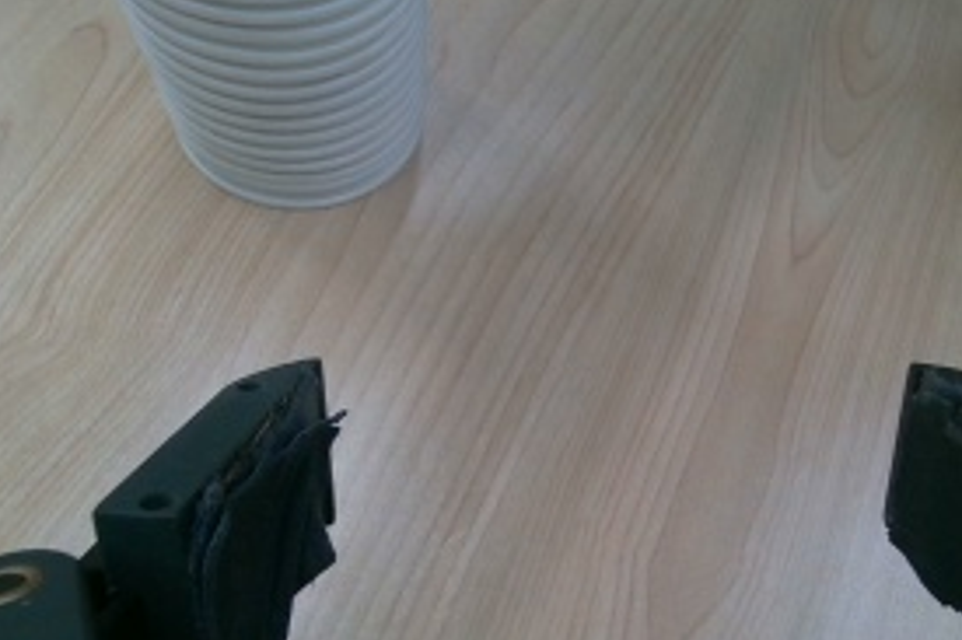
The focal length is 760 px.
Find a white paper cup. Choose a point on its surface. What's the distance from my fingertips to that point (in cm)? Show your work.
Where the fingertips would meet: pixel (603, 409), depth ≈ 11.2 cm
White paper cup: pixel (285, 54), depth ≈ 16.5 cm
Forward = object depth − fingertip depth = 16.5 − 11.2 = 5.3 cm
Right of the fingertips ≈ -6.4 cm
Down from the fingertips ≈ -7.7 cm
Total distance = √(forward² + right² + down²) = √(5.3² + (-6.4)² + (-7.7)²) = 11.3 cm
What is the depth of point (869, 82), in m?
0.265
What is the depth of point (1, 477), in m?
0.176
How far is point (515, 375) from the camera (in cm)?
20.4
